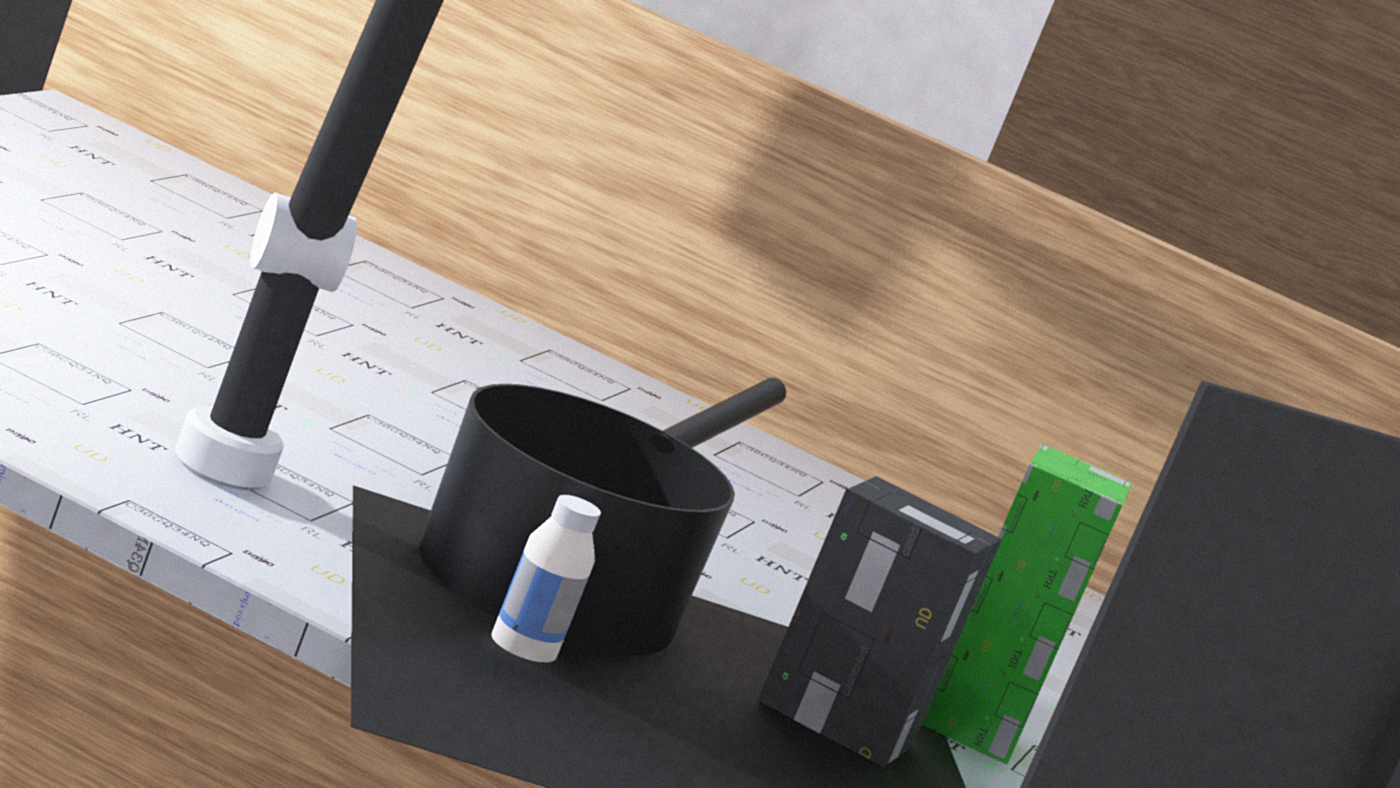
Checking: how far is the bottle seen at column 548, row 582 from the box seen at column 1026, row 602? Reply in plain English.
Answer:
The distance separating the bottle seen at column 548, row 582 and the box seen at column 1026, row 602 is roughly 0.37 m.
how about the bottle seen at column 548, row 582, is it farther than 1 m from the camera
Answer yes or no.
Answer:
yes
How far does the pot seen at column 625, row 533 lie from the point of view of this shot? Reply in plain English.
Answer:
The depth of the pot seen at column 625, row 533 is 2.25 m.
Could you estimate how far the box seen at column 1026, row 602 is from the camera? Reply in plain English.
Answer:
The box seen at column 1026, row 602 lies at roughly 2.35 m from the camera.
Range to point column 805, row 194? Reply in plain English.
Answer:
The distance from the camera to point column 805, row 194 comes out to 2.91 m.
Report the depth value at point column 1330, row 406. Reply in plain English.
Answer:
Along the camera's viewing axis, point column 1330, row 406 is 2.78 m out.
